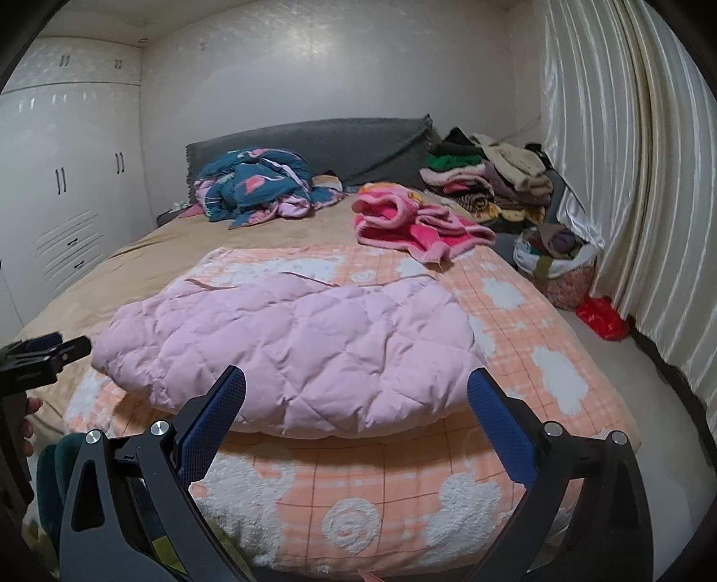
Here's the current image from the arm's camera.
Operator: Tell me if the headboard at (323,143) is beyond 1.3 m from the camera. Write 1 for yes and 0 for no.
Robot: 1
Operator: which is nearer, the spot at pixel (369,224) or the spot at pixel (178,128)
Robot: spot at pixel (369,224)
Operator: Which has the larger depth value, the spot at pixel (173,126) or the spot at pixel (253,254)?
Robot: spot at pixel (173,126)
Operator: Which one is less deep in the scene, the spot at pixel (180,200) or the spot at pixel (408,139)?
Robot: spot at pixel (408,139)
Operator: For this image, determine the depth of the spot at pixel (506,333). [m] Number only.
Robot: 0.46
Operator: Judging from the image, how far is the headboard at (323,143) from the spot at pixel (253,254)? [m] Number only.
Robot: 1.55
